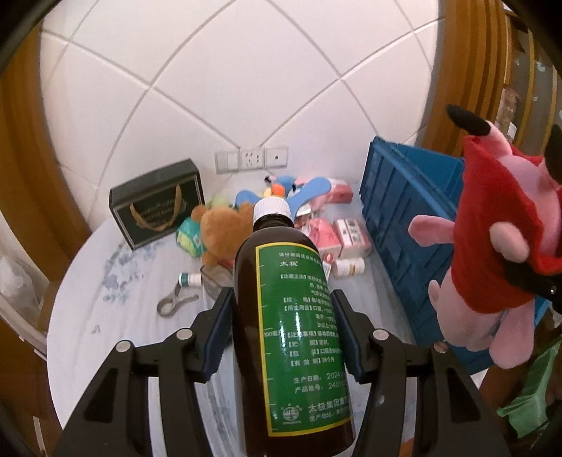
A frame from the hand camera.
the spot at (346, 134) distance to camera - 723 mm.
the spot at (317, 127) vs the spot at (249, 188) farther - The spot at (249, 188).
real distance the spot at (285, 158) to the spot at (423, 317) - 658 mm.
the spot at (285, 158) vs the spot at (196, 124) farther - The spot at (285, 158).
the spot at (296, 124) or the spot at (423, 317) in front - The spot at (423, 317).
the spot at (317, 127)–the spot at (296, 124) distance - 80 mm.
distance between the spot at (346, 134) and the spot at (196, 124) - 535 mm.
